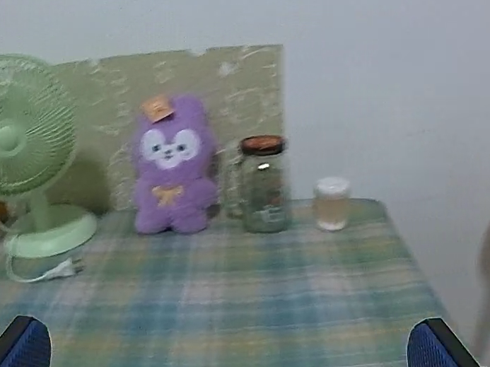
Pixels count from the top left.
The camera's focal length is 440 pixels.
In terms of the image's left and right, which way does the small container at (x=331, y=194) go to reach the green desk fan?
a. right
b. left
b
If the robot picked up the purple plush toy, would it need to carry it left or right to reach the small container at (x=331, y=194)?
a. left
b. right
b
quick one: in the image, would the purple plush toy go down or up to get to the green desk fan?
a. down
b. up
b
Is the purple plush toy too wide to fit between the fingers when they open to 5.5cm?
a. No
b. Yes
b
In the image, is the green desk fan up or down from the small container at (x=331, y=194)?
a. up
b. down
a
